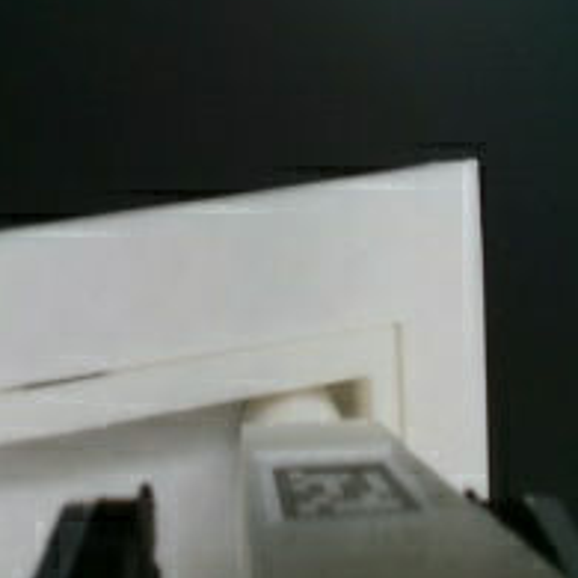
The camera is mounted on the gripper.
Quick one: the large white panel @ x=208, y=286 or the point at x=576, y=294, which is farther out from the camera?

The point at x=576, y=294.

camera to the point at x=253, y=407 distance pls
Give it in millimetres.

Around 132 millimetres.

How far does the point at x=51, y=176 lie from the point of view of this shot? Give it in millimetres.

Around 132 millimetres.

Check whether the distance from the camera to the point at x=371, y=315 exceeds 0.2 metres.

Nope.

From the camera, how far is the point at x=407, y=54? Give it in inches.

Around 5.4 inches.

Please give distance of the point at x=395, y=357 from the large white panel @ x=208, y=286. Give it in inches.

Around 1.8 inches.

